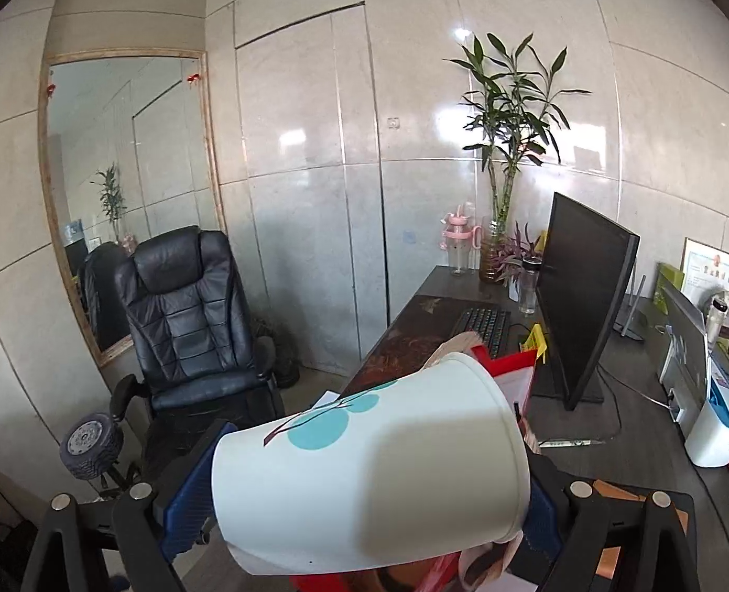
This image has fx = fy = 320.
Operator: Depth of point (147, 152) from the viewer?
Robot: Maybe 186.9 cm.
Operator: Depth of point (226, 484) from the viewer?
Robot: Maybe 7.4 cm.
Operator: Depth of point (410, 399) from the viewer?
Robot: Maybe 8.9 cm.
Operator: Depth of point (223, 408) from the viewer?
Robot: Maybe 108.6 cm.
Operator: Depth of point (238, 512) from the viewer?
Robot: Maybe 6.9 cm.
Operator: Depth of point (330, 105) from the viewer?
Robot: Maybe 127.8 cm.
